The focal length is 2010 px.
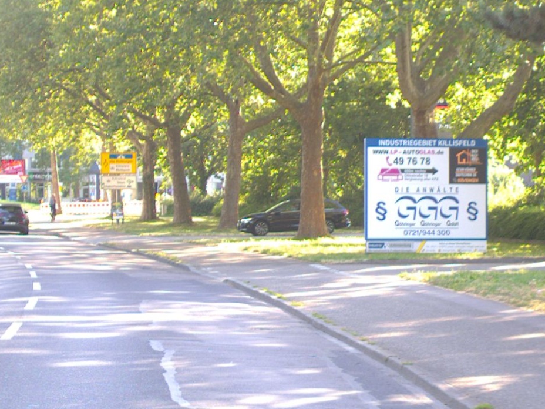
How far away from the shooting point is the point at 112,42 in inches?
2714

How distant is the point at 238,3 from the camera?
51840 mm

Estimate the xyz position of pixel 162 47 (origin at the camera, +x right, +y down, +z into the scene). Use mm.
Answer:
(-3440, -4880, 63273)

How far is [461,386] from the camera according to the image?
1656cm

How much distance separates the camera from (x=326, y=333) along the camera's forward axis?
80.9 ft

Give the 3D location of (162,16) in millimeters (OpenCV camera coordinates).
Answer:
(-3492, -5908, 63775)

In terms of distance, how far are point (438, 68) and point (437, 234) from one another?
6.31 metres

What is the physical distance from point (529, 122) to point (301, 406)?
170 ft

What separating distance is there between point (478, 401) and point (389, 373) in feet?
10.3

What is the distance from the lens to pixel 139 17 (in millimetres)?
72045

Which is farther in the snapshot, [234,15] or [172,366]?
[234,15]

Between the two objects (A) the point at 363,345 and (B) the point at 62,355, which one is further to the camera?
(A) the point at 363,345

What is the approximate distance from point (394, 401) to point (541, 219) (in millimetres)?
52244

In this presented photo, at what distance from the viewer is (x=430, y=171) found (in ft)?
163

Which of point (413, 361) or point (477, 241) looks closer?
point (413, 361)

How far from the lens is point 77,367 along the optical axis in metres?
18.3

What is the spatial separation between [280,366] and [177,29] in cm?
4588

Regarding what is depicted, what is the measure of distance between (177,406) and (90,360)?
14.4 feet

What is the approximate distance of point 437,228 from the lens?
49756mm

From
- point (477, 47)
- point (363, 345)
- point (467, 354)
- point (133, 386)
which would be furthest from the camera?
point (477, 47)

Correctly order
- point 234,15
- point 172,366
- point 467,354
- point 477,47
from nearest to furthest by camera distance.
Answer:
1. point 172,366
2. point 467,354
3. point 477,47
4. point 234,15

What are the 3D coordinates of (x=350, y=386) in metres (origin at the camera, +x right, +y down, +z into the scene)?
(0.66, 1.53, 16.95)

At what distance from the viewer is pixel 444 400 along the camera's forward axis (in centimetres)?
1641
